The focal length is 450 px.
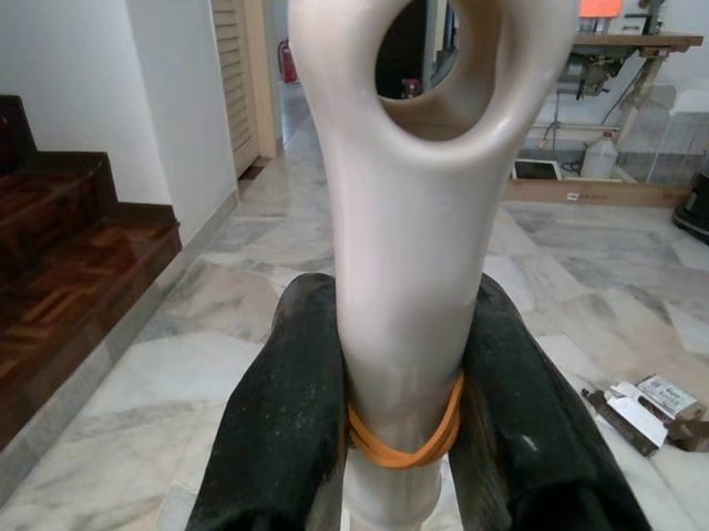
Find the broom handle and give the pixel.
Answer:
(411, 243)

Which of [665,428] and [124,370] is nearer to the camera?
[665,428]

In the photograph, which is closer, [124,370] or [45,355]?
[45,355]

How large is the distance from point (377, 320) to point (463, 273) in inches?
0.53

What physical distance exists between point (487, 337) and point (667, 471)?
44.50 inches

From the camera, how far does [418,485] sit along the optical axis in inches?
3.51

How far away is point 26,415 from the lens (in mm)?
901

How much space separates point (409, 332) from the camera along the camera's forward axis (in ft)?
0.20

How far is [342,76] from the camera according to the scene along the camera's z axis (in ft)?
0.25

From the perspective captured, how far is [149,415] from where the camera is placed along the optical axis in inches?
40.61

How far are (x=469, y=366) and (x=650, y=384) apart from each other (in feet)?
4.08

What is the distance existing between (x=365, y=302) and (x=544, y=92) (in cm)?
5.1

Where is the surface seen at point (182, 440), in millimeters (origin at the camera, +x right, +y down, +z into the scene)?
(-378, 383, 975)

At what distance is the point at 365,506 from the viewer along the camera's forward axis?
9.3cm

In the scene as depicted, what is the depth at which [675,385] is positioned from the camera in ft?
3.69

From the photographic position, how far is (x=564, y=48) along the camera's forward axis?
0.258ft

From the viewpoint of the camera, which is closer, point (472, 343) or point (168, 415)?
point (472, 343)

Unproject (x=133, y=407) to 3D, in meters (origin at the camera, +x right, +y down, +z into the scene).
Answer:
(-0.521, 0.336, 1.050)
